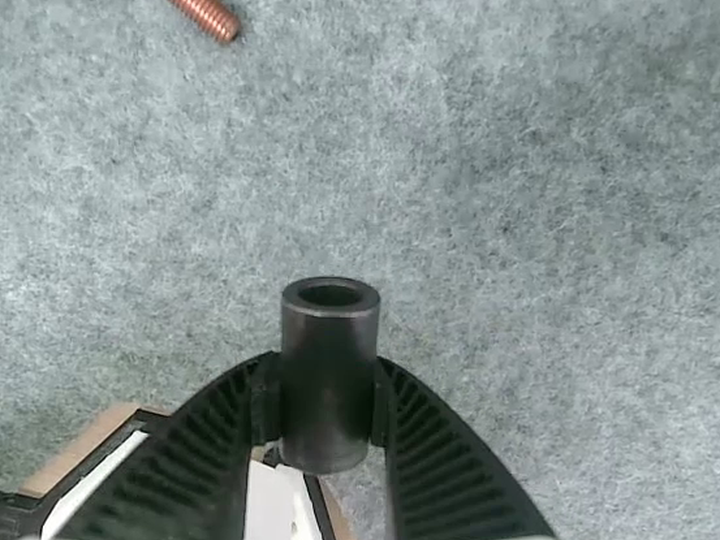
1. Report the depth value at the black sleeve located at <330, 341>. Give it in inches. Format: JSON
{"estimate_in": 4.6}
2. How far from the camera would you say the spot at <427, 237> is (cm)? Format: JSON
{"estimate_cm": 20.5}
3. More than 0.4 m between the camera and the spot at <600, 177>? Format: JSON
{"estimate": false}
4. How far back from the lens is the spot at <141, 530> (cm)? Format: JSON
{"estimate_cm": 8.0}
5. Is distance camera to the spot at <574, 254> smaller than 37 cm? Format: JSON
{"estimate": true}
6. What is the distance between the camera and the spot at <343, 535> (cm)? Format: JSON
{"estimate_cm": 24.5}
